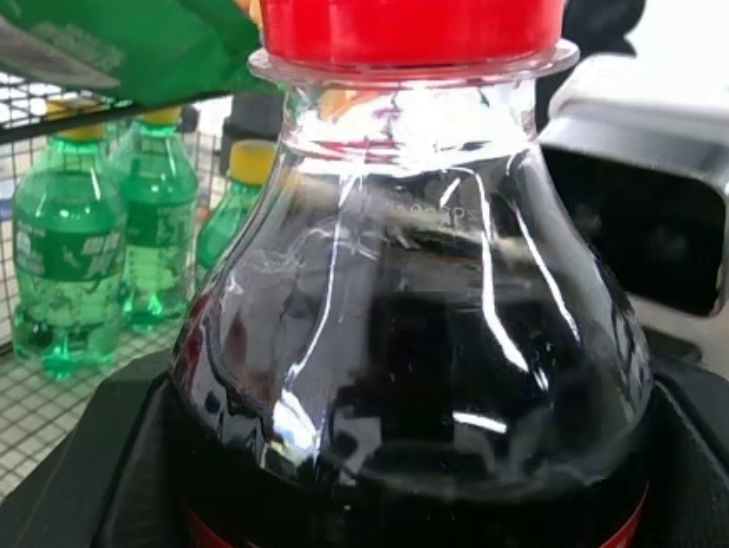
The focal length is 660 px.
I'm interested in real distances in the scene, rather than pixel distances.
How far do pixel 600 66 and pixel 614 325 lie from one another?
0.272 ft

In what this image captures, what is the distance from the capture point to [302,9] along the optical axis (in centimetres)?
6.2

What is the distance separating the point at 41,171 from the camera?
34.0 cm

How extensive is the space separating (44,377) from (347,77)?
375mm

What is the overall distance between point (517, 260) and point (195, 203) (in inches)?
15.20

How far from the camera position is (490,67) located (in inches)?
2.48

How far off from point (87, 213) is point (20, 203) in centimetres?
3.5

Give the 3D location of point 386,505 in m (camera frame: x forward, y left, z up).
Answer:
(0.061, -0.002, -0.021)

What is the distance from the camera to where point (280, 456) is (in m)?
0.064

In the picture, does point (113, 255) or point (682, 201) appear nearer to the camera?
point (682, 201)

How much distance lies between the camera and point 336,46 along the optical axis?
62mm

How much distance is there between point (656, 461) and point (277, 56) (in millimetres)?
62

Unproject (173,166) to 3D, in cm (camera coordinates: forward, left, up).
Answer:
(41.5, 12.1, 6.8)

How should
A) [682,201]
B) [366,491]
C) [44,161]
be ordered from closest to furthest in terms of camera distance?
[366,491] < [682,201] < [44,161]

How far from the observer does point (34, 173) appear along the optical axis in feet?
1.120

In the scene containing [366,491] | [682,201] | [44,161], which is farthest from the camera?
[44,161]

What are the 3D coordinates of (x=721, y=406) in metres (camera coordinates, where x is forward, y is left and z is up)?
(0.074, -0.039, -0.015)

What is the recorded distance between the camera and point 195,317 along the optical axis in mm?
77

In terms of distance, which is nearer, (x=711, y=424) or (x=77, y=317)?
(x=711, y=424)

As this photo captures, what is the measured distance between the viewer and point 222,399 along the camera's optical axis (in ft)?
0.224

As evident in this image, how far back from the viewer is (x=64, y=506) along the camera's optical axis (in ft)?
0.200

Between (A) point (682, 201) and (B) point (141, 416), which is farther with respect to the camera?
(A) point (682, 201)
